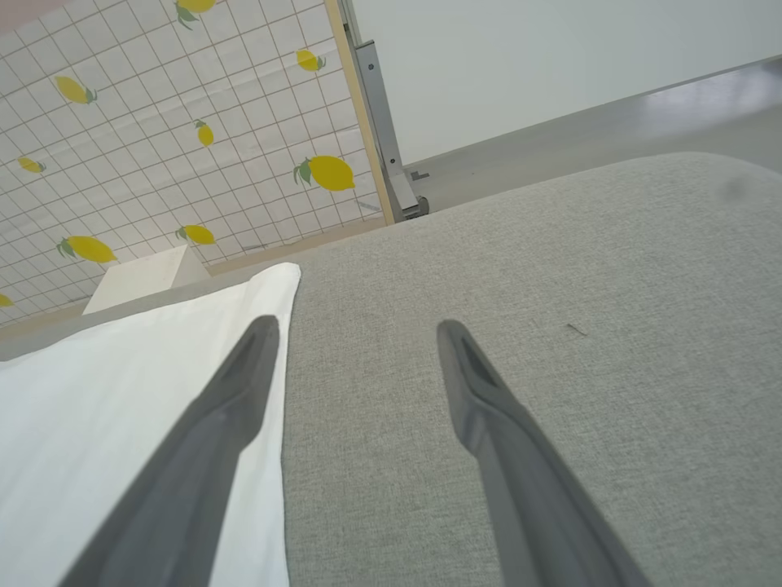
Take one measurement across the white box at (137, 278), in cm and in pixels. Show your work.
Physical size ≈ 23.5 cm
Endpoints: (95, 291), (199, 260)
Apparent size = √((199 − 95)² + (291 − 260)²) = 109 px
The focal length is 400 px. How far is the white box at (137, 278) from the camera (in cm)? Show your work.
Depth = focal length × physical size / apparent size = 400 × 23.5 / 109 = 86.2 cm
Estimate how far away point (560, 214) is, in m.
0.312
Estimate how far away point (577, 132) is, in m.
0.934
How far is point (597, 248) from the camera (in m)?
0.274
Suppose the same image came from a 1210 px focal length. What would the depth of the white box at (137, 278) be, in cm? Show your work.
Depth = focal length × physical size / apparent size = 1210 × 23.5 / 109 = 260.9 cm
